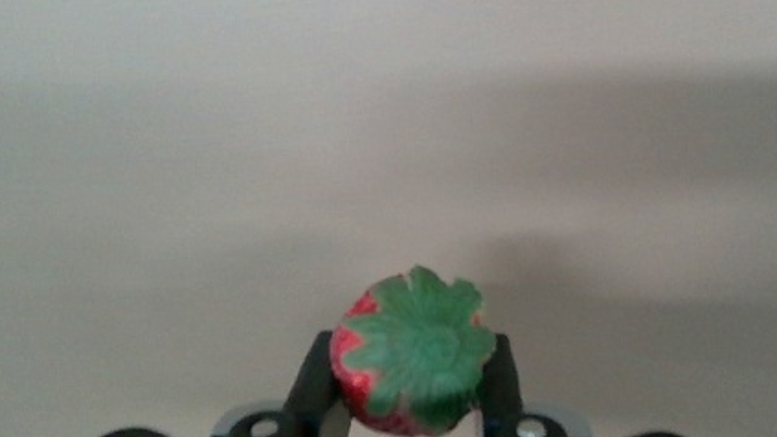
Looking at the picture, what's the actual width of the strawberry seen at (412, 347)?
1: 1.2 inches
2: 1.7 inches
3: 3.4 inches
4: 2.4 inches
1
